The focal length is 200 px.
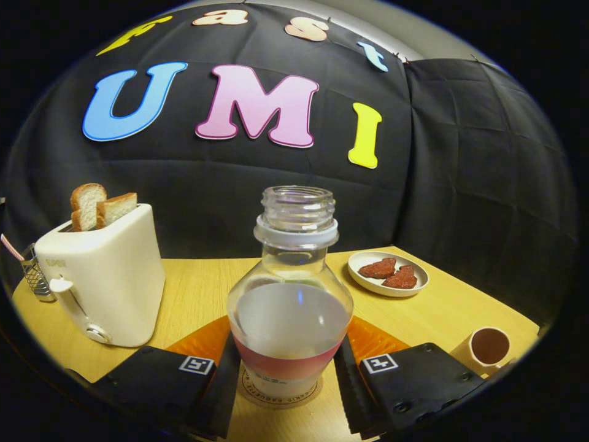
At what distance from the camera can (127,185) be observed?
1.192 ft

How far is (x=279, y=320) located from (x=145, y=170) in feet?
1.671

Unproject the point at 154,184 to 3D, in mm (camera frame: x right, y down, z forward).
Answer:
(-341, -107, 401)

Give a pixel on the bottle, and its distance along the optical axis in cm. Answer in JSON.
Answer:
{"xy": [290, 307], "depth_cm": 7.6}

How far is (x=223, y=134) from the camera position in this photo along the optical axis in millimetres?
450

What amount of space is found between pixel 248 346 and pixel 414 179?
107.1 centimetres

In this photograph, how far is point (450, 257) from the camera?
2.499 feet

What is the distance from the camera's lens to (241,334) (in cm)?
7.7

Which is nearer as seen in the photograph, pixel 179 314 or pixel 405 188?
pixel 179 314

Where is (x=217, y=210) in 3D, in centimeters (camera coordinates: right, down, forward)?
(-19.9, -3.3, 49.4)

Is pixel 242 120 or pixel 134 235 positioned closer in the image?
pixel 134 235

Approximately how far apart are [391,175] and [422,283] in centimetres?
61.0

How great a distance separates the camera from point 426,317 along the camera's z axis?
0.261 metres

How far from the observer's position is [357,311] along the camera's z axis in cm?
28.9

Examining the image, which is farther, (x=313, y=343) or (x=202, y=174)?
(x=202, y=174)

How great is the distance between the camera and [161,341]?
160 mm

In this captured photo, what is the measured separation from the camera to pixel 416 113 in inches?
31.75

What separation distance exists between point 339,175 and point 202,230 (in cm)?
47.2
